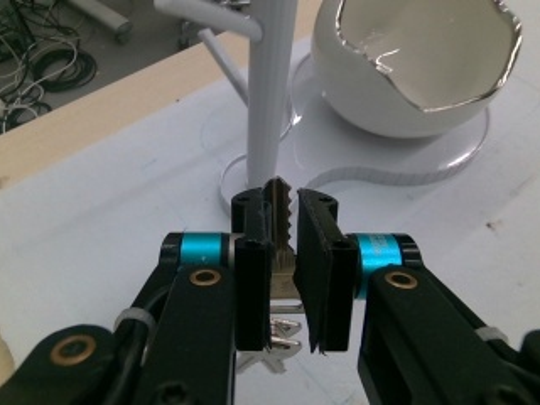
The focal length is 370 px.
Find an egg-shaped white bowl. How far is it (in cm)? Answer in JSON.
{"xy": [414, 56], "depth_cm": 29.5}
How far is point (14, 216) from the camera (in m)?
0.26
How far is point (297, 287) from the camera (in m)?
0.10
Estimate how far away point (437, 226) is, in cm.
25.8
